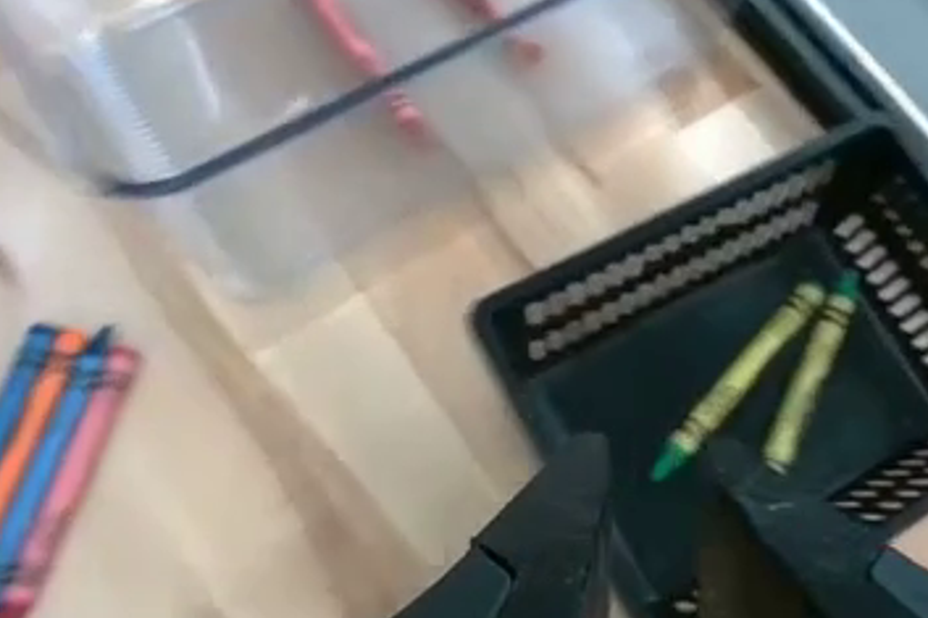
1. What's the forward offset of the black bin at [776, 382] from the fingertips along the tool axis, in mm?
176
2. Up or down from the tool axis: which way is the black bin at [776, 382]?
down
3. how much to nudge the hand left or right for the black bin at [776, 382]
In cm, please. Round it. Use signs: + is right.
+5
